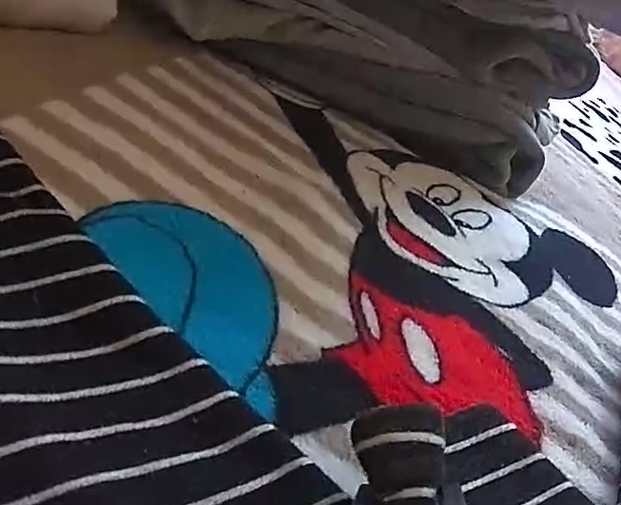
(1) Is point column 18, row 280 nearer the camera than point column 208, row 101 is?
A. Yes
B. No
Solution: A.
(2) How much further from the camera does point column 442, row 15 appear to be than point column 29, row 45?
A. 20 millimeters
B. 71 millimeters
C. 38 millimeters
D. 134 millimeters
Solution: B.
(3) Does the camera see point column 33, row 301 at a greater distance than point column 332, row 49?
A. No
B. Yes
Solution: A.
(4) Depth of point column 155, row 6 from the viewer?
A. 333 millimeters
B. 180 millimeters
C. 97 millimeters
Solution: A.
